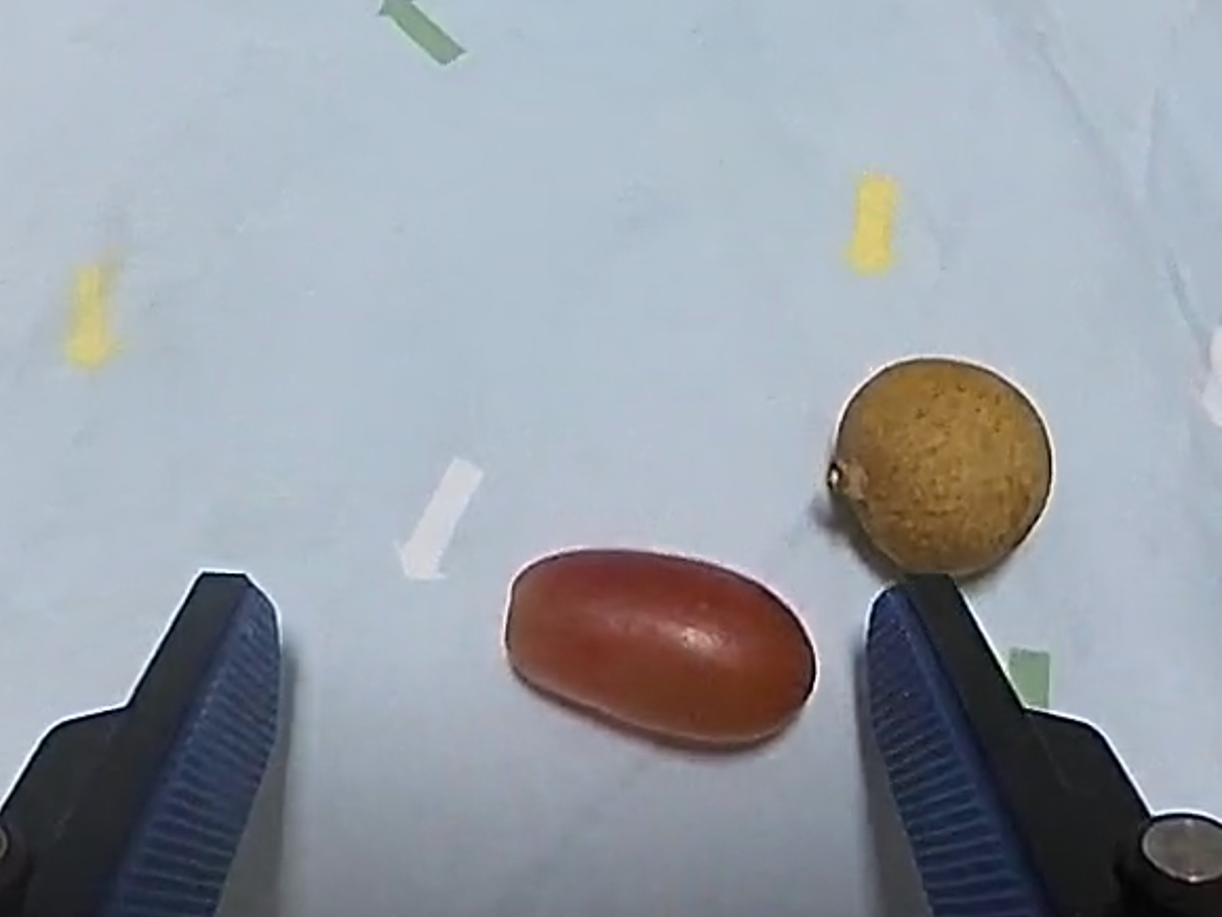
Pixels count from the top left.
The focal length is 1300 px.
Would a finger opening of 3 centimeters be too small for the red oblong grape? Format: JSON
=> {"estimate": false}
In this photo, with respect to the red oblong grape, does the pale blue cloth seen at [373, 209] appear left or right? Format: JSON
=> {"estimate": "left"}
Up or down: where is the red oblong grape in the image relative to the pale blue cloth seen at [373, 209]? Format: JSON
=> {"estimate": "down"}
